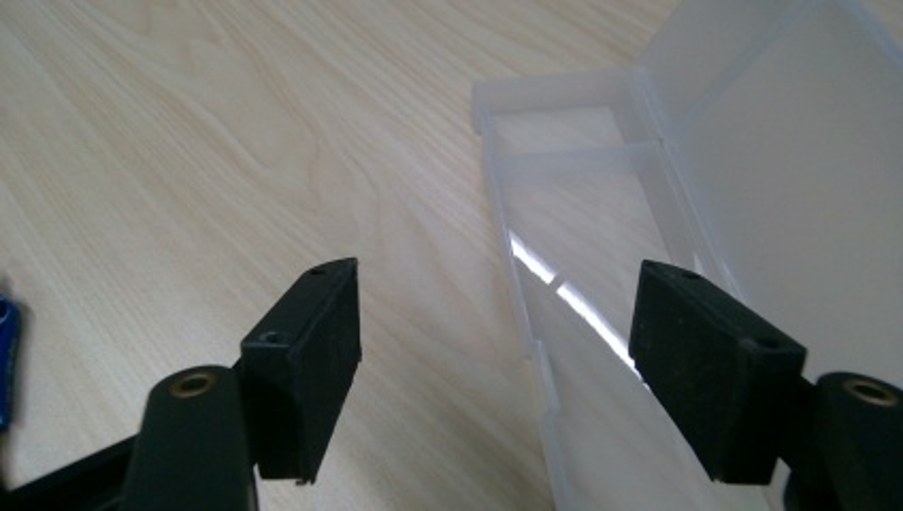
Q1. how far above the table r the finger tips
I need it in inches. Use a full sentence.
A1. The fingertips are 2.4 inches off the table.

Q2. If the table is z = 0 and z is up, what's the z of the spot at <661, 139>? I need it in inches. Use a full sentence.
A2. The spot at <661, 139> is 0.6 inches above the table.

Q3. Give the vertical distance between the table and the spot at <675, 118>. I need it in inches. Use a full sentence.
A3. Relative to the table, the height of the spot at <675, 118> is 0.9 inches.

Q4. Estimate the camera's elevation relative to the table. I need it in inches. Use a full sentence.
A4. The camera is 6.5 inches above the table.

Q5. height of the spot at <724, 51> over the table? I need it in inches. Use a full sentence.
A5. Relative to the table, the height of the spot at <724, 51> is 2.0 inches.

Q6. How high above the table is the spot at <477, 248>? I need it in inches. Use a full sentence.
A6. Measured up from the table, the spot at <477, 248> is at 0.0 inches.

